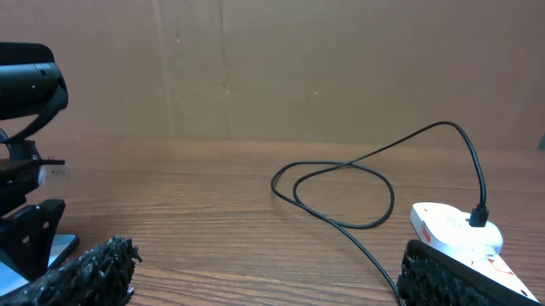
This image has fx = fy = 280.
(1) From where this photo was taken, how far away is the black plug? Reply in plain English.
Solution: I'd estimate 27.7 centimetres.
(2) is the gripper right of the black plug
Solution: No.
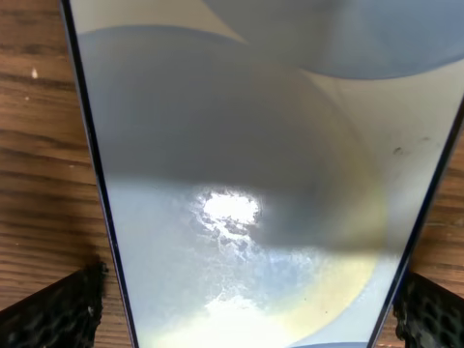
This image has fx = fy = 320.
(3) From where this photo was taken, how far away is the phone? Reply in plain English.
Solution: I'd estimate 6.7 centimetres.
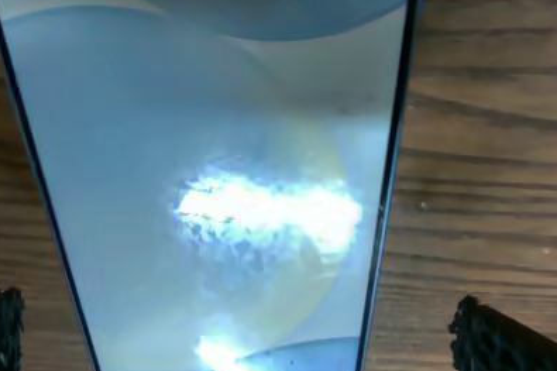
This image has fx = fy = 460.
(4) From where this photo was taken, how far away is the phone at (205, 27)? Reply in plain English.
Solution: I'd estimate 8.1 centimetres.
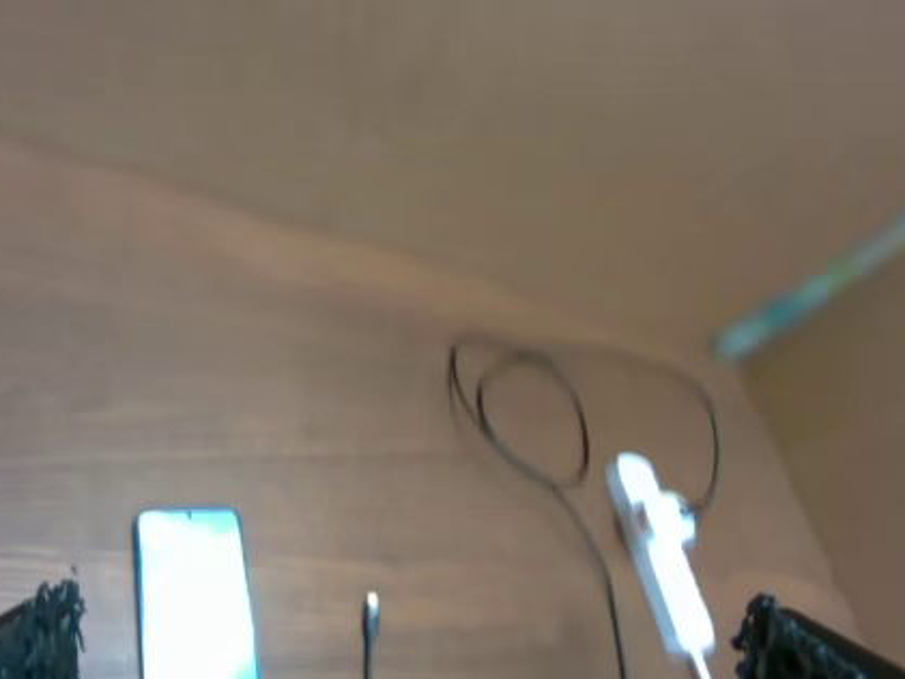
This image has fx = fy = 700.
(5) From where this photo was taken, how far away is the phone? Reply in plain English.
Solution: I'd estimate 46.6 centimetres.
